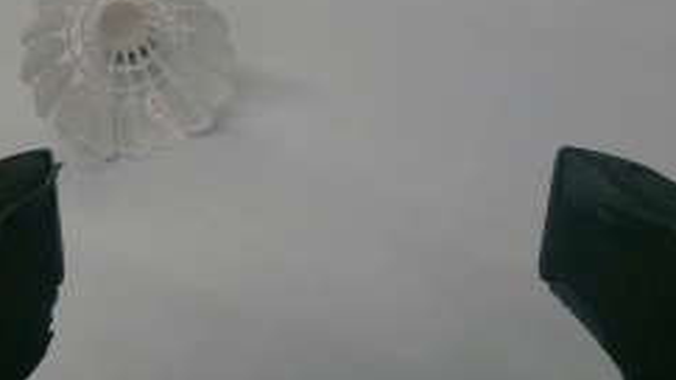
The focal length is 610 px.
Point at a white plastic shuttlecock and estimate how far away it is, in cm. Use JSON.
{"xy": [129, 54], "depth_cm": 19.2}
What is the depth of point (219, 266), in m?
0.166
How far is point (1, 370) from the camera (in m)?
0.075
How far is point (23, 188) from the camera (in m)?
0.084
